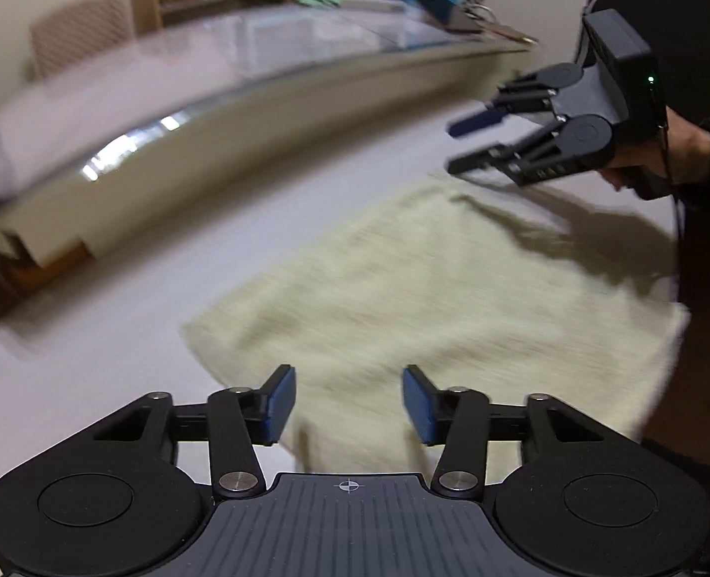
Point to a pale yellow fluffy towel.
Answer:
(426, 293)

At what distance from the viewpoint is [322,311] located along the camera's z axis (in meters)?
0.232

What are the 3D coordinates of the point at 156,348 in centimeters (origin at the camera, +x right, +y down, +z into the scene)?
(-12.6, 3.8, 21.3)

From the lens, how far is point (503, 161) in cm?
26.7

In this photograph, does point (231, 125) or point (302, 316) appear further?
point (231, 125)

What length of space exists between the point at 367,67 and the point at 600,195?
29.6 centimetres

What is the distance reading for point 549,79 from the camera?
0.257 metres

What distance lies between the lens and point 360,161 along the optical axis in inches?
14.31

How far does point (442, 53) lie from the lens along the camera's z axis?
43.5 centimetres

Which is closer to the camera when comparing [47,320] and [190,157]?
[47,320]

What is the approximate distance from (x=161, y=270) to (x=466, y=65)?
20.64 inches

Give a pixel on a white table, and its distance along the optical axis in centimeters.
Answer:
(97, 352), 20.7 centimeters

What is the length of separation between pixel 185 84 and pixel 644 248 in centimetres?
48.0

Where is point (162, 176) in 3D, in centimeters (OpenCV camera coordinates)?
(-16.2, -9.4, 27.6)

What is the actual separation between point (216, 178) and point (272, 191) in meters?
0.058

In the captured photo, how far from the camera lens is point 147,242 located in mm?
281

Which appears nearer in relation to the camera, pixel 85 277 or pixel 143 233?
pixel 85 277

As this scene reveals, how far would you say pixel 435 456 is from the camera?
0.172 meters

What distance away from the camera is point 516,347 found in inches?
8.55
